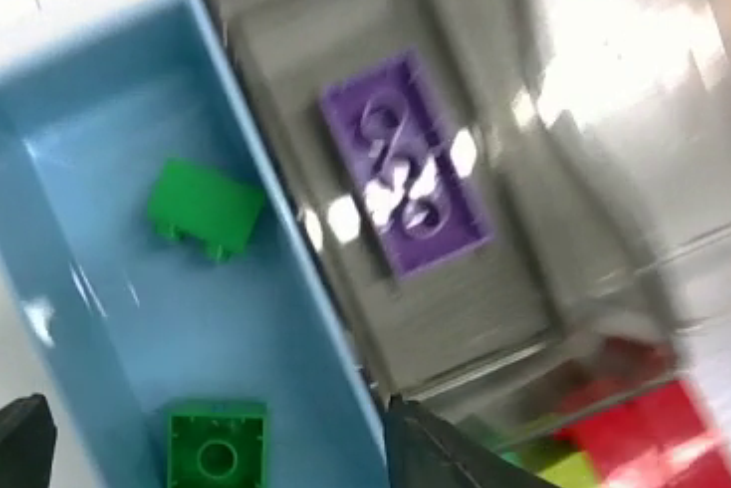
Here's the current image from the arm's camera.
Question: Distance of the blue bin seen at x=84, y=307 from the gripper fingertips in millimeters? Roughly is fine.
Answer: about 121 mm

